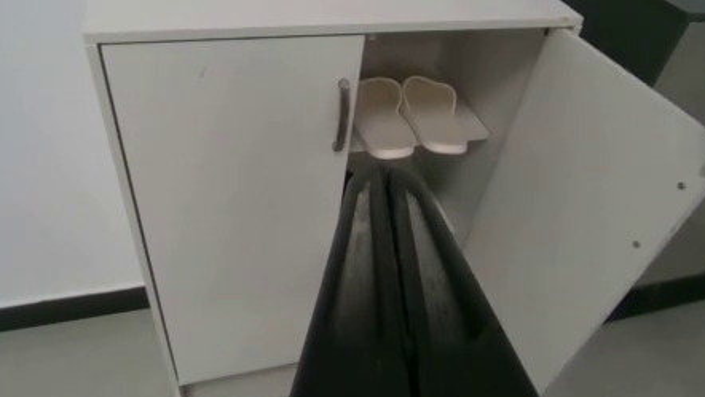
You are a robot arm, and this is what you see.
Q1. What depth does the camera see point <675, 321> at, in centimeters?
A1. 123.5cm

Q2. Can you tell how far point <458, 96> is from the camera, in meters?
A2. 0.813m

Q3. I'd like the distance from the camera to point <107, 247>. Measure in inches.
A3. 36.8in

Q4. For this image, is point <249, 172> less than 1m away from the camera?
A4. yes

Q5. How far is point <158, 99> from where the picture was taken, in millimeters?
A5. 465mm

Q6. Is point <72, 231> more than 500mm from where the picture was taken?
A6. yes

